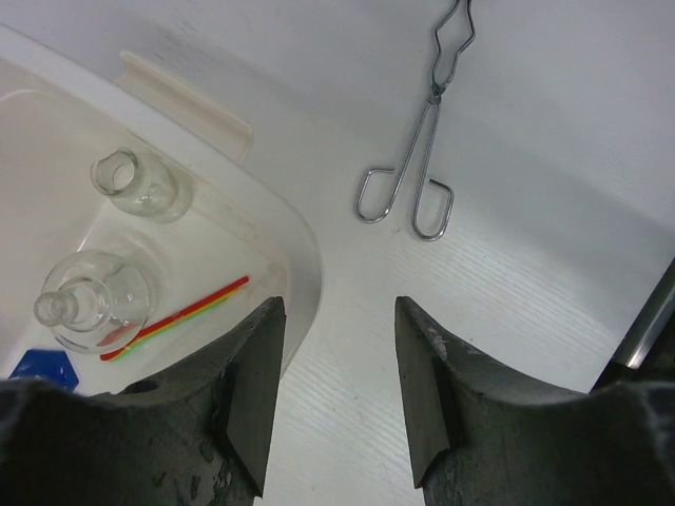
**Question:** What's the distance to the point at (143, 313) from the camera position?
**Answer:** 32.0 cm

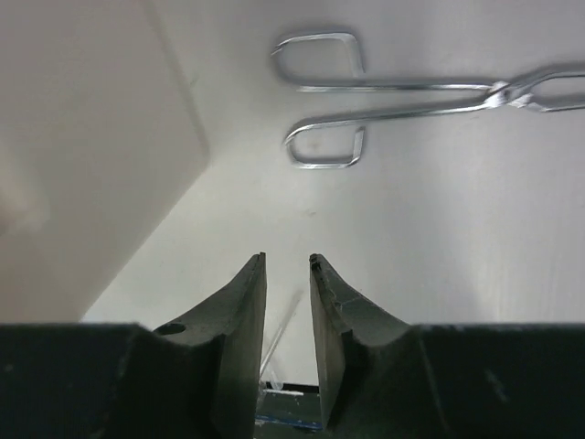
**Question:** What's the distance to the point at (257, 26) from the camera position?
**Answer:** 18.6 cm

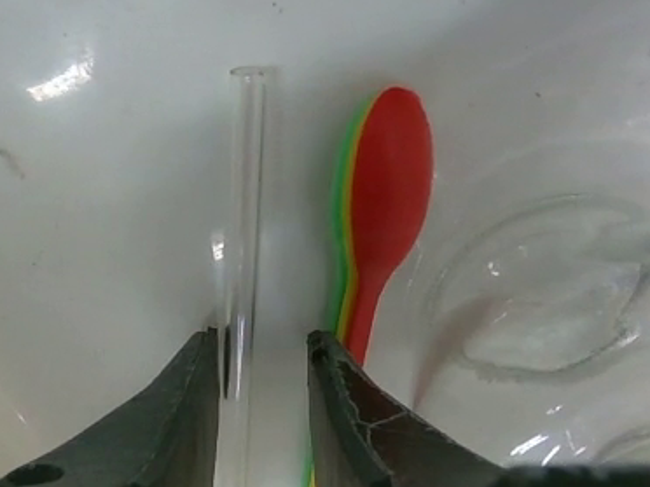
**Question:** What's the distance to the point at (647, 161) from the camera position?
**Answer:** 13.8 cm

